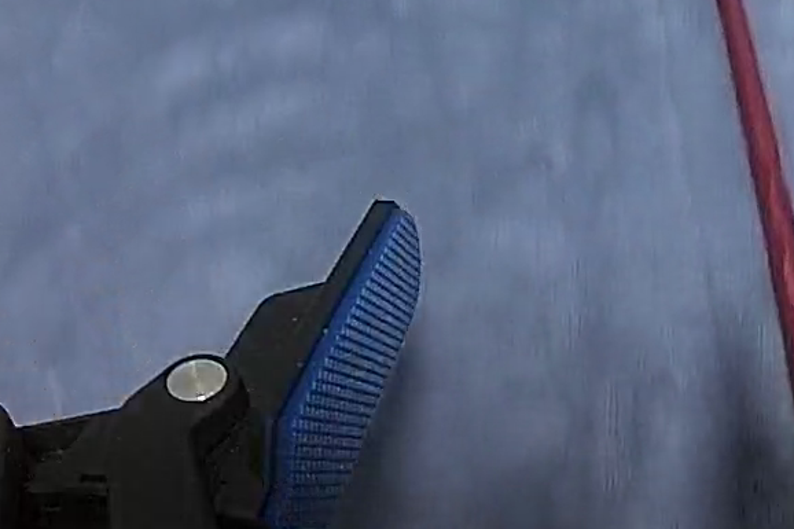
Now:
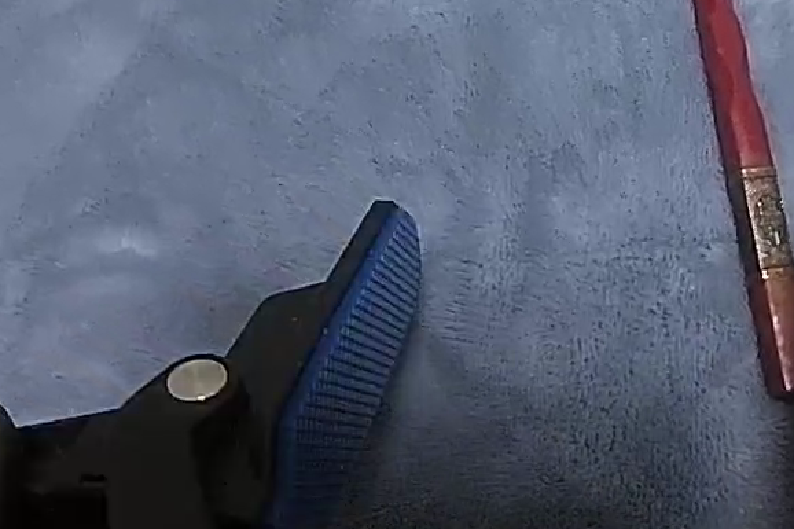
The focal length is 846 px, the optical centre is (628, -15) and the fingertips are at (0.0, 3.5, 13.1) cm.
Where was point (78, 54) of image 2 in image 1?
[218, 275]
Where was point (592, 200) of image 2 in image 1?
[684, 411]
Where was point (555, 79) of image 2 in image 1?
[653, 314]
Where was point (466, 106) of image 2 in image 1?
[579, 337]
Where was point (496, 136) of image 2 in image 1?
[605, 364]
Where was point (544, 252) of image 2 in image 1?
[647, 457]
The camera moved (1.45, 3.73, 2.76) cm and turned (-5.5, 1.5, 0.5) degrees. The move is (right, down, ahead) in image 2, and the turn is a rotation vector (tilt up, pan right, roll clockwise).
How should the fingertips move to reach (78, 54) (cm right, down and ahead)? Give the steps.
In image 1: (218, 275)
Lens distortion: too large to triangulate
Depth by eye ≈ 14.6 cm
Right of the camera ≈ -11.2 cm
Down from the camera ≈ 1.4 cm
Offset = (right, down, depth) - fingertips = (-11.2, 1.4, 14.6) - (0.0, 3.5, 13.1) = (-11.2, -2.1, 1.5) cm
Between the fingers? no
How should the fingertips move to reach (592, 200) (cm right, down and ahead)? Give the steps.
In image 1: (684, 411)
Lens distortion: too large to triangulate
Depth by eye ≈ 14.2 cm
Right of the camera = (x - centre x) * depth / focal length = (592 - 628) * 14.2 / 846 = -0.6 cm
Down from the camera = (y - centre y) * depth / focal length = (200 - (-15)) * 14.2 / 846 = 3.6 cm
Offset = (right, down, depth) - fingertips = (-0.6, 3.6, 14.2) - (0.0, 3.5, 13.1) = (-0.6, 0.1, 1.1) cm
Between the fingers? maybe
